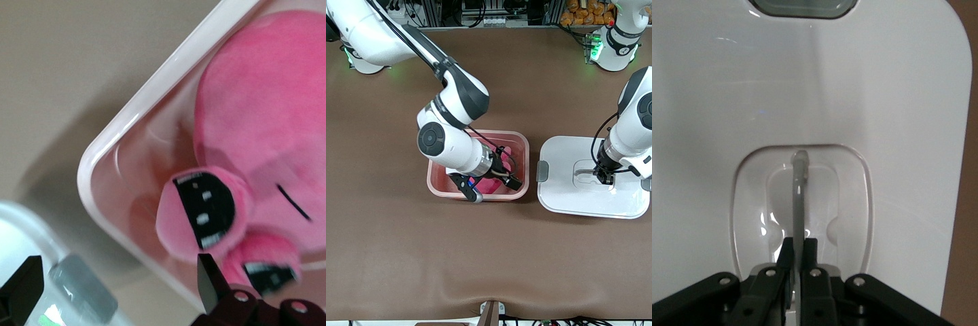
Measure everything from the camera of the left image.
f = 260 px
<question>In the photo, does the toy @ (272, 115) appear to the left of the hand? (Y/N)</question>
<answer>N</answer>
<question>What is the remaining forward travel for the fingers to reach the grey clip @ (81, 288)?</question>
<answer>105 millimetres</answer>
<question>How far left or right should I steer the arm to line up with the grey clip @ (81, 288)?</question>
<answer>48 millimetres to the left</answer>
